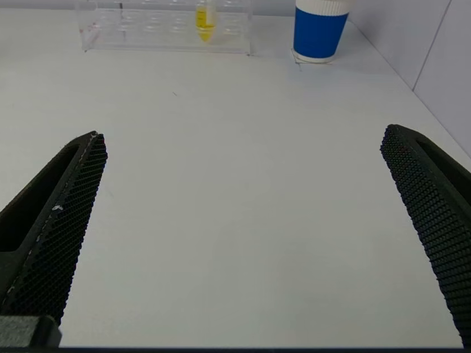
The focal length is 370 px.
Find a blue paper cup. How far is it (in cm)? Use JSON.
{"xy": [321, 10], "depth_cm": 45.3}
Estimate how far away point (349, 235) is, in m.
0.273
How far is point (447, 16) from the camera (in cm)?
39.1
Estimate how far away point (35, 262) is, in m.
0.076
